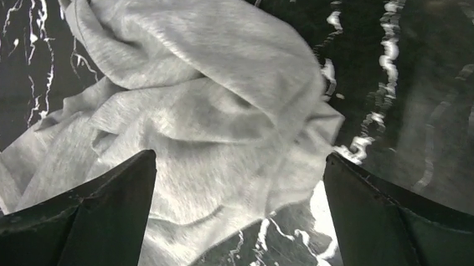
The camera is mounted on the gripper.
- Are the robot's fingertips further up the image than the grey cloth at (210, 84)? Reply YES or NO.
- NO.
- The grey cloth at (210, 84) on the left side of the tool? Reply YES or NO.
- YES
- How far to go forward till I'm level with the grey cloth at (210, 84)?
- 2.2 inches in the pointing direction.
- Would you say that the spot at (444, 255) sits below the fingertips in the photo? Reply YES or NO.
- YES.
